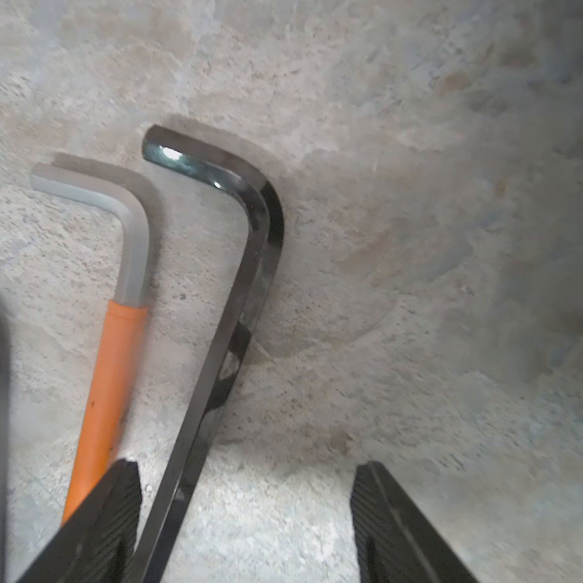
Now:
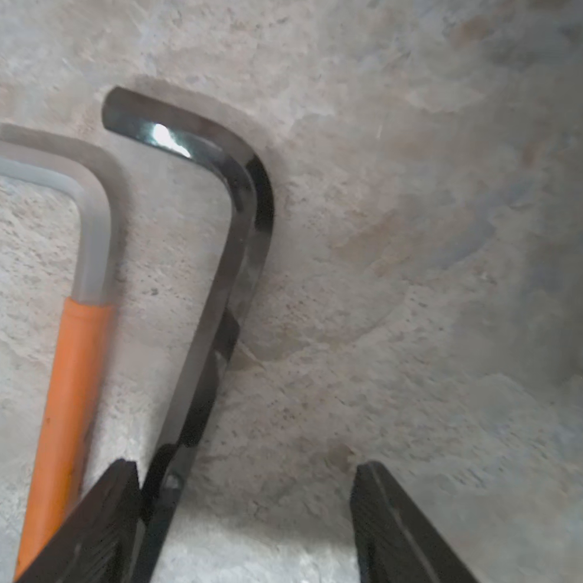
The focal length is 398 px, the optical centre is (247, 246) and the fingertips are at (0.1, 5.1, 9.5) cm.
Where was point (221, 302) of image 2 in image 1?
[238, 305]
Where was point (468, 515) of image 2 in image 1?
[450, 495]
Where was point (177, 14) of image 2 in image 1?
[207, 64]
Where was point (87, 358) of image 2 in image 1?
[124, 352]
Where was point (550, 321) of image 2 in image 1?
[520, 328]
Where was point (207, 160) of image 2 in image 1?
[228, 186]
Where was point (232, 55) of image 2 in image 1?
[252, 99]
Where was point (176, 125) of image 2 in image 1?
[203, 157]
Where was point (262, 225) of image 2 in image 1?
[273, 241]
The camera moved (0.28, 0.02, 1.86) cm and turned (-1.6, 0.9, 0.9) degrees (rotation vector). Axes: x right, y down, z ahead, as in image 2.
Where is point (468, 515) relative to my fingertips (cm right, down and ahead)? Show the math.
Same point in image 1: (450, 495)
Lens distortion: small
Corrected for the turn = (450, 495) rotated by (1.6, -0.9, -0.9) degrees = (443, 475)
Parallax in y = 475 - 515 = -40 px
Pixels from centre = 475 - 246 = 229 px
Depth = (focal length * move down - pixels from centre * move ahead) / parallax = (398 * 0.02 - 229 * 1.86) / (-40) = (7.96 - 425.94) / (-40) = -417.98 / (-40) = 10.4 cm
Right of the camera: about 5.8 cm
Down from the camera: about 6.6 cm
Offset = (right, down, depth) - fingertips = (5.8, 6.6, 10.4) - (0.1, 5.1, 9.5) = (5.7, 1.5, 0.9) cm
Between the fingers? no
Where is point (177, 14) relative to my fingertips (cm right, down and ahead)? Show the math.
Same point in image 1: (207, 64)
Lens distortion: small
Corrected for the turn = (207, 64) rotated by (1.6, -0.9, -0.9) degrees = (197, 51)
Parallax in y = 51 - 14 = 37 px
Pixels from centre = 51 - 246 = -195 px
Depth = (focal length * move down - pixels from centre * move ahead) / parallax = (398 * 0.02 - (-195) * 1.86) / 37 = (7.96 - (-362.7)) / 37 = 370.66 / 37 = 10.0 cm
Right of the camera: about -1.8 cm
Down from the camera: about -5.5 cm
Offset = (right, down, depth) - fingertips = (-1.8, -5.5, 10.0) - (0.1, 5.1, 9.5) = (-1.9, -10.6, 0.5) cm
Between the fingers? no
